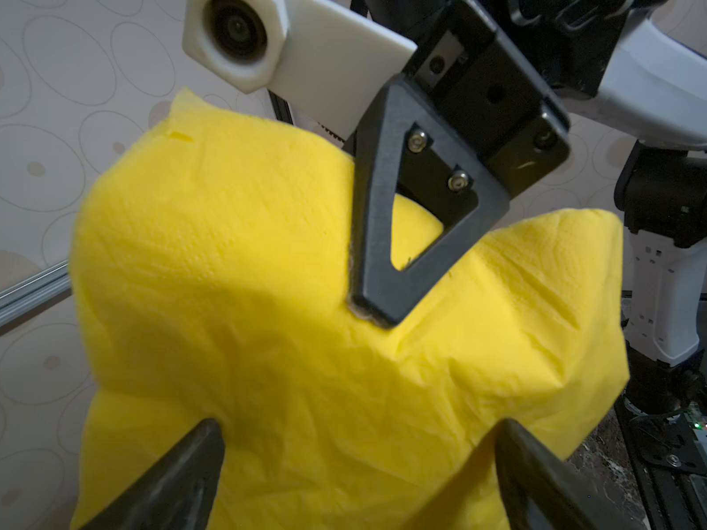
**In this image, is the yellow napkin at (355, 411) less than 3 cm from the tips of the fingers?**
Yes.

